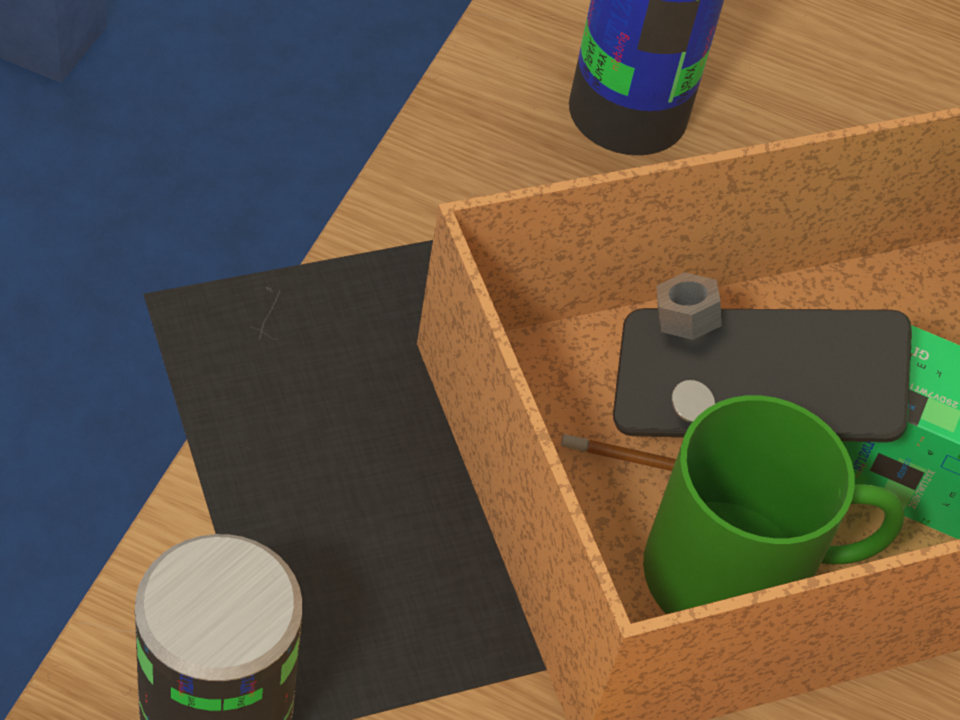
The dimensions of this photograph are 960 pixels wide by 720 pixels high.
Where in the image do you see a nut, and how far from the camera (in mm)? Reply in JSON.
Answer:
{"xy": [689, 306], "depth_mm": 1043}

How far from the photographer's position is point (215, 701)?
2.891ft

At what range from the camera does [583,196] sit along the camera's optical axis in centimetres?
104.9

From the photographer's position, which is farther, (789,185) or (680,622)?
(789,185)

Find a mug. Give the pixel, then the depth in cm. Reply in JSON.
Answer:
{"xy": [758, 492], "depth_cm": 105.6}

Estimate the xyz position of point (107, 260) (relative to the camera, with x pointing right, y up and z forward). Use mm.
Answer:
(-423, 113, 2264)

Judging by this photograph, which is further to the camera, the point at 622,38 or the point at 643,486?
the point at 622,38

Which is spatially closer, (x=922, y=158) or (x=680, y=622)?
(x=680, y=622)

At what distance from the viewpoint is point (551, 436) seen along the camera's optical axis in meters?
1.088

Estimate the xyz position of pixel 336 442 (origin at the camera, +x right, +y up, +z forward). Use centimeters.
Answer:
(-7.7, -4.4, 107.3)

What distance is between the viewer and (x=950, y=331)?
116.6 centimetres

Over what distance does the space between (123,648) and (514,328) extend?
0.291 metres

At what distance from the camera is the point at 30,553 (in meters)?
2.029

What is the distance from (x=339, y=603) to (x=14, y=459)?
1.156 meters

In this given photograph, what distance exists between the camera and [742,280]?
116.9 centimetres

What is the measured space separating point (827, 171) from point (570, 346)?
173 mm

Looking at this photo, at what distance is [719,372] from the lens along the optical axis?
41.24 inches

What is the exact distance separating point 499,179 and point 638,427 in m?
0.224

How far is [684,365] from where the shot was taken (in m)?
1.054
